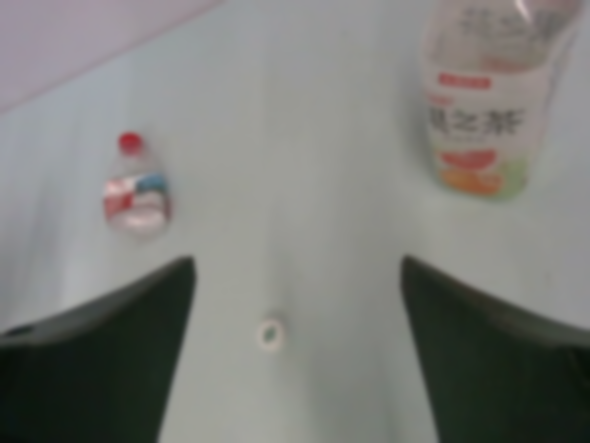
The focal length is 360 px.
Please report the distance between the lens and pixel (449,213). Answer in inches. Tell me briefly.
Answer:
Looks like 13.2 inches.
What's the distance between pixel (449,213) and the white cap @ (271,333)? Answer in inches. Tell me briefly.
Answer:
The distance is about 8.2 inches.
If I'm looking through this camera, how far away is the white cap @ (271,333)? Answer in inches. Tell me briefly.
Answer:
Estimated at 14.4 inches.
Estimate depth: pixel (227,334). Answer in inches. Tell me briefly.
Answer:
The camera is 15.3 inches from pixel (227,334).
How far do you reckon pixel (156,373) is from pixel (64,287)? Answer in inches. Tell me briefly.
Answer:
Straight line: 20.2 inches.
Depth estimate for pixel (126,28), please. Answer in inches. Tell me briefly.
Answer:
About 25.4 inches from the camera.
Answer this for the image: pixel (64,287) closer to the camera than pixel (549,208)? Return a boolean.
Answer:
False
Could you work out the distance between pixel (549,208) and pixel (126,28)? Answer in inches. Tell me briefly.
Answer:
I'd say 28.1 inches.
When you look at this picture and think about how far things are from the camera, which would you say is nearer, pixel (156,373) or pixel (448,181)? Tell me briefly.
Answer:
Pixel (156,373), by the look of it.
